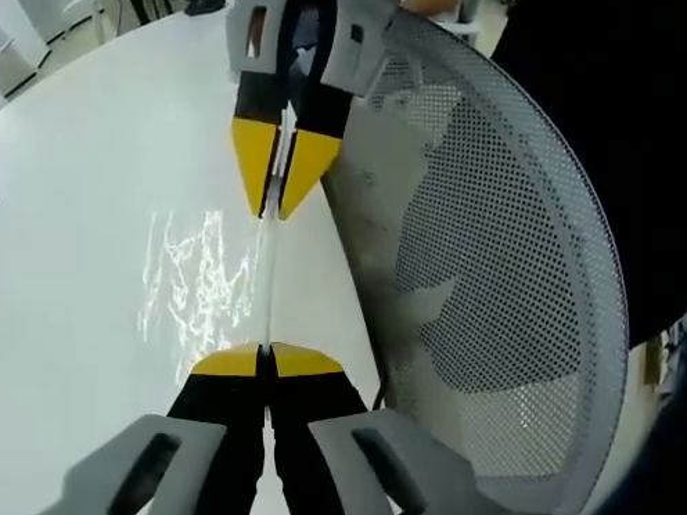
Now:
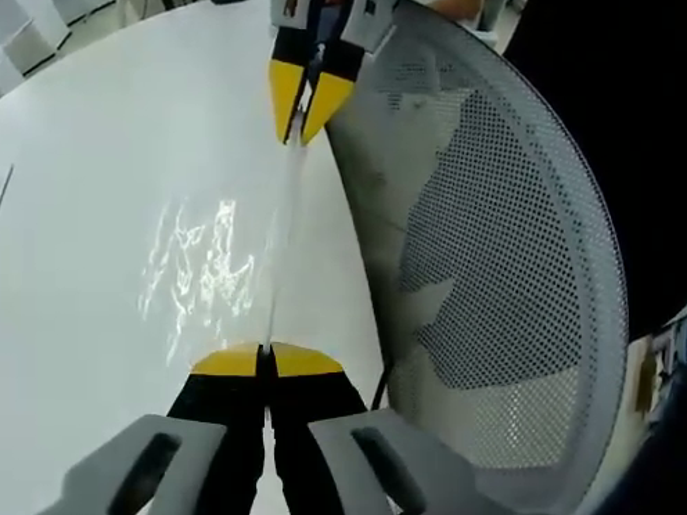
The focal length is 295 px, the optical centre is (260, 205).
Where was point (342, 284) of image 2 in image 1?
[336, 293]
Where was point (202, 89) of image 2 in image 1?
[182, 102]
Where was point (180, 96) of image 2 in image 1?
[161, 111]
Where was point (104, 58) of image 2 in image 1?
[84, 76]
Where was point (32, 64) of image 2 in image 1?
[14, 85]
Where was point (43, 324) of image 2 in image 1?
[43, 351]
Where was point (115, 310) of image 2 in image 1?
[112, 334]
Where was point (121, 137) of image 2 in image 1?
[104, 157]
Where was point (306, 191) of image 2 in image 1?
hidden
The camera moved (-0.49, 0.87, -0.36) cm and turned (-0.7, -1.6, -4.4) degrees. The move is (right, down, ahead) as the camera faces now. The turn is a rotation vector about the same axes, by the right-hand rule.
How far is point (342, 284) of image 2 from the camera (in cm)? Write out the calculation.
Same point in image 1: (336, 293)
Lens distortion: small
Corrected for the turn = (336, 293) rotated by (0.7, 1.6, 4.4) degrees = (338, 296)
Parallax in y = 296 − 284 = 12 px
Pixels from centre = 296 − 205 = 91 px
Depth = (focal length × move down − pixels from centre × move ahead) ÷ parallax = (295 × 0.87 − 91 × (-0.36)) ÷ 12 = (256.65 − (-32.76)) ÷ 12 = 289.41 ÷ 12 = 24.1 cm
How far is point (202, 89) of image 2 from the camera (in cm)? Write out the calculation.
Same point in image 1: (182, 102)
Lens distortion: too large to triangulate
Estimated depth ≈ 40.2 cm
